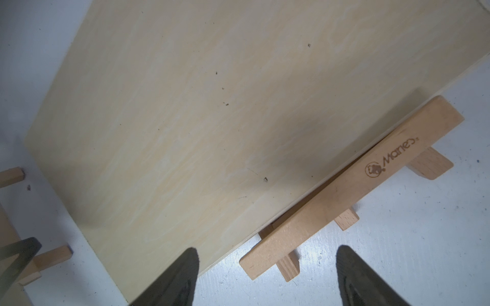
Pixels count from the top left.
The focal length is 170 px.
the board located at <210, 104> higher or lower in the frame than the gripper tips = higher
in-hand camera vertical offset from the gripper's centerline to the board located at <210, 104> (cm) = up 5.5
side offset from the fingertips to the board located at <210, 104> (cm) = left 4.8
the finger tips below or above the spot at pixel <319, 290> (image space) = above
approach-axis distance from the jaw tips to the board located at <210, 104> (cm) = 11.4
